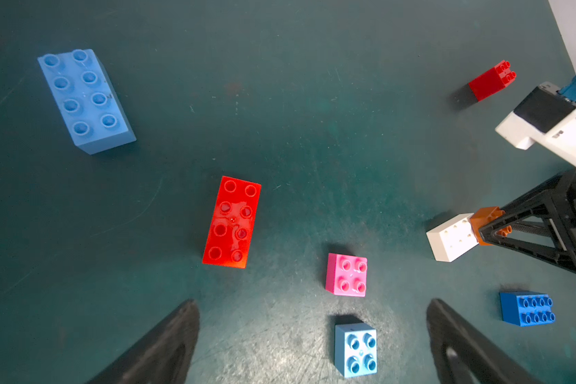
Prompt: Is a rightward move in the image the correct choice for getting from the light-blue square brick at (356, 350) to the blue brick at (526, 309)?
Response: yes

Prompt: To narrow the gap between the light-blue square brick at (356, 350) and the blue brick at (526, 309) by nudging only the blue brick at (526, 309), which side of the blue brick at (526, 309) do you touch, right or left, in the camera's view?
Response: right

